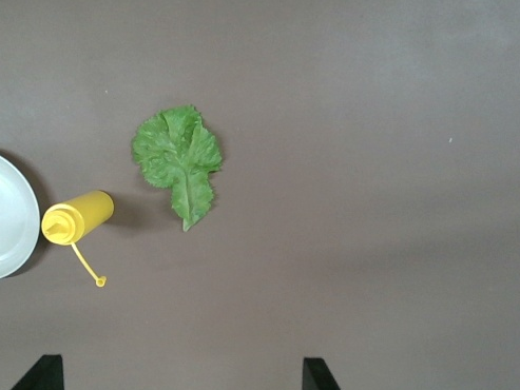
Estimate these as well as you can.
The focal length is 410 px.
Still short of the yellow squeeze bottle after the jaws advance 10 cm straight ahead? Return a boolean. true
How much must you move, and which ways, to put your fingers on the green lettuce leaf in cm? 3.6 cm left; 10.3 cm up; 42.1 cm forward
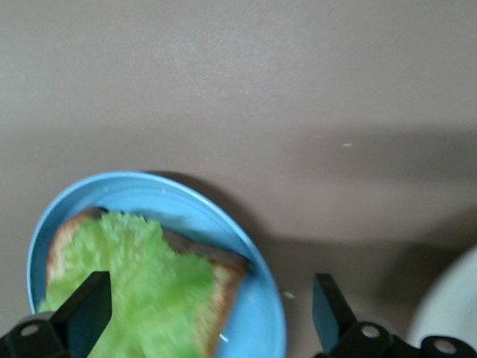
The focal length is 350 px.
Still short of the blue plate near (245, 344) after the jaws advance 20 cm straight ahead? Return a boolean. false
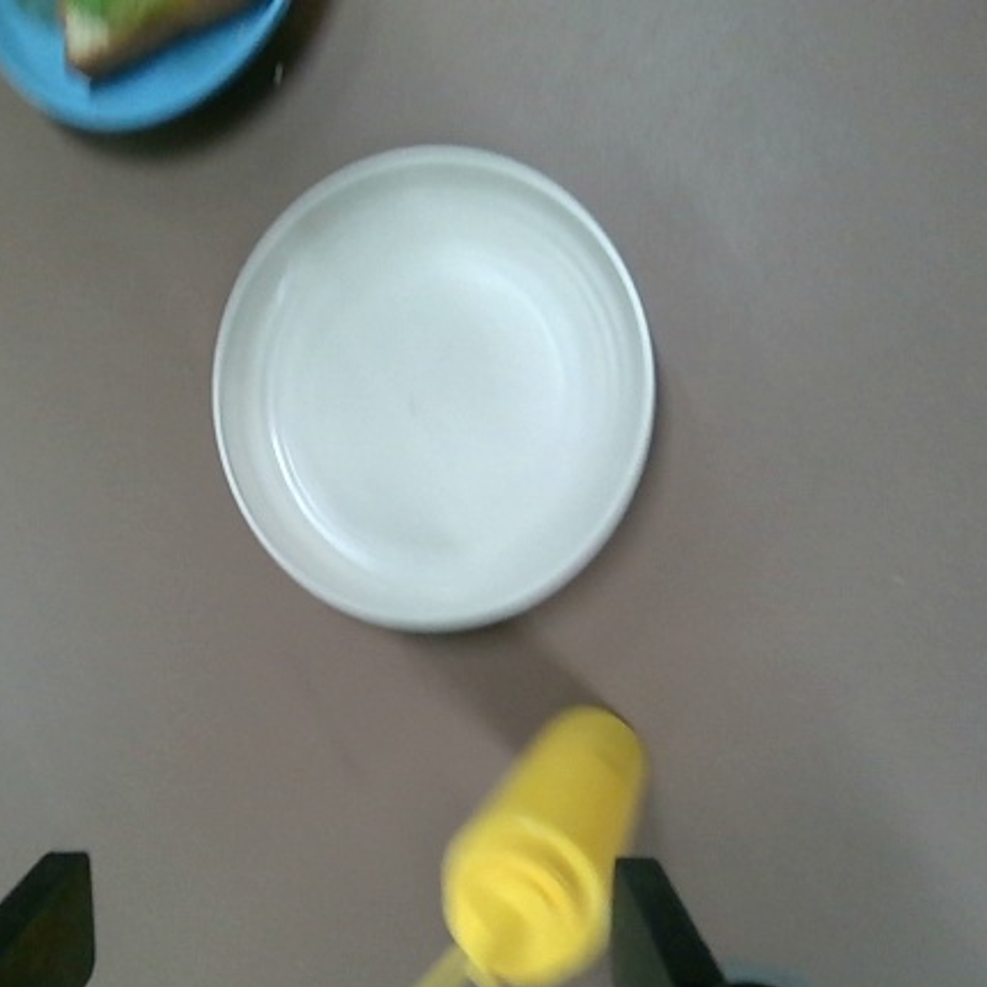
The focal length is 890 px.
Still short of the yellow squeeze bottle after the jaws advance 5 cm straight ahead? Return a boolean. true
